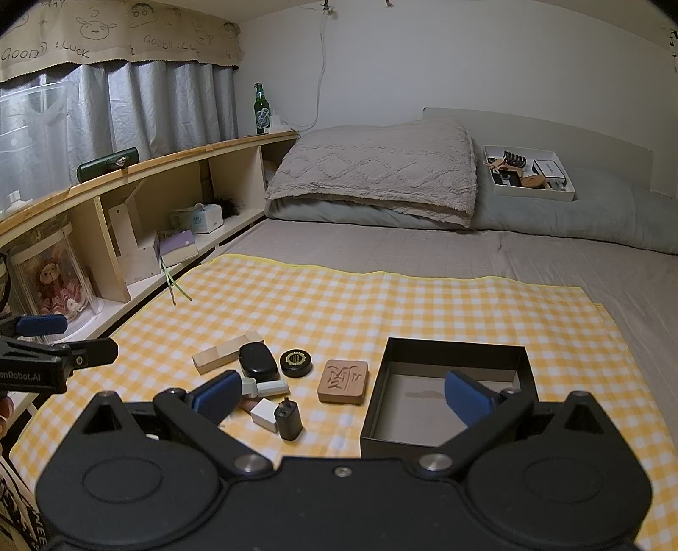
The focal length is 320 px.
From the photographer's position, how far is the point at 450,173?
0.892m

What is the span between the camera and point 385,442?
11.27 inches

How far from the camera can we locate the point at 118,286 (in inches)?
22.07

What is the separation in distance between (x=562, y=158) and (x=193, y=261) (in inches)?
56.72

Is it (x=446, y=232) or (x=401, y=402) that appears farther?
(x=446, y=232)

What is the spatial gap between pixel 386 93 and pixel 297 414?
127.5cm

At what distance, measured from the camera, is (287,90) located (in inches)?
47.56

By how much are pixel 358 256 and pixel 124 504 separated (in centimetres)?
83.2

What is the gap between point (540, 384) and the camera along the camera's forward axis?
0.399 meters

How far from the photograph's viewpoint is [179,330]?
0.546m

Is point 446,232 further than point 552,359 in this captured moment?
Yes

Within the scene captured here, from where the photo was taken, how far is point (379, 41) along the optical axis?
1.012 meters

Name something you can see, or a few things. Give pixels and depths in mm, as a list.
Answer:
- tile [343,381]: 437 mm
- box [411,406]: 402 mm

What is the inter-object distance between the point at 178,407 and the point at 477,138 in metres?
1.353

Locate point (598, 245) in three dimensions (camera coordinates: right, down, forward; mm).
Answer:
(863, -166, 817)

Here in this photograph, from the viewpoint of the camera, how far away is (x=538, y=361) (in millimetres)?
441

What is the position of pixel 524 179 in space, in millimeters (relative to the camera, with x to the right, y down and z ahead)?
(626, -401, 933)

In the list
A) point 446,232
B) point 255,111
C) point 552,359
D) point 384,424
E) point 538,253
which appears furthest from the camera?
point 255,111
